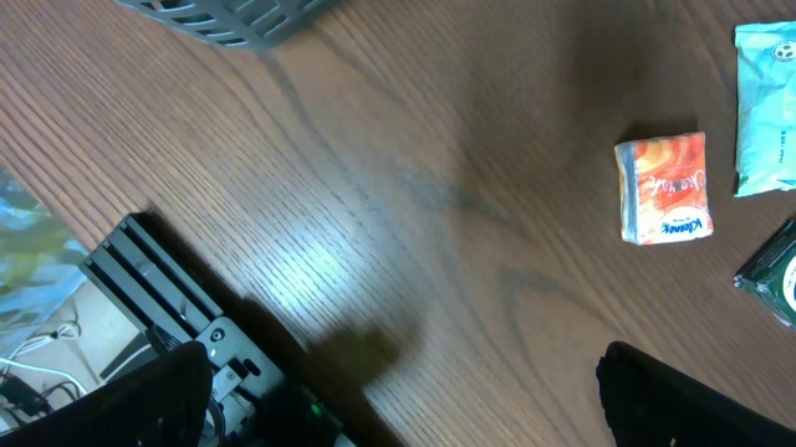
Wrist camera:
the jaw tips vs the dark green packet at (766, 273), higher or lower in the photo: lower
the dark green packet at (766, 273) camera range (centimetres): 28.7
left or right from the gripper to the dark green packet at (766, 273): right
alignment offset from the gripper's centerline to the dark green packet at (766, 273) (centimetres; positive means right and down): [26.3, 8.6]
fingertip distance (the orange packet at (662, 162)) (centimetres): 25.9
